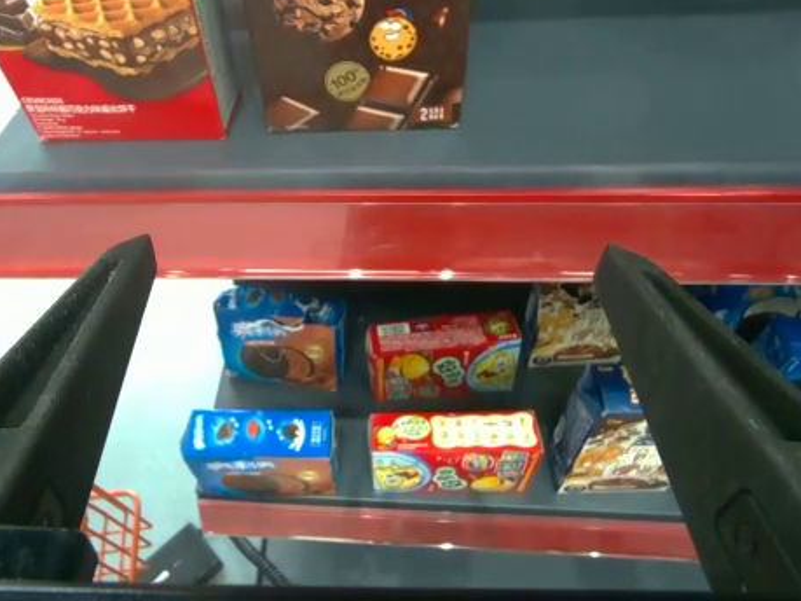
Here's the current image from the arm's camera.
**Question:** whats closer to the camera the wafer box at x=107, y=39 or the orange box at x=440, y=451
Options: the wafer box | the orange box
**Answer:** the wafer box

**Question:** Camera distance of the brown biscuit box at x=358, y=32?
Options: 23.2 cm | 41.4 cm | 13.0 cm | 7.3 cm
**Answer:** 23.2 cm

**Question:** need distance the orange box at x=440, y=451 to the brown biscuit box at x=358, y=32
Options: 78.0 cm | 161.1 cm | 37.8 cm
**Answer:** 37.8 cm

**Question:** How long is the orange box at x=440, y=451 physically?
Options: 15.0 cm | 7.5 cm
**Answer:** 15.0 cm

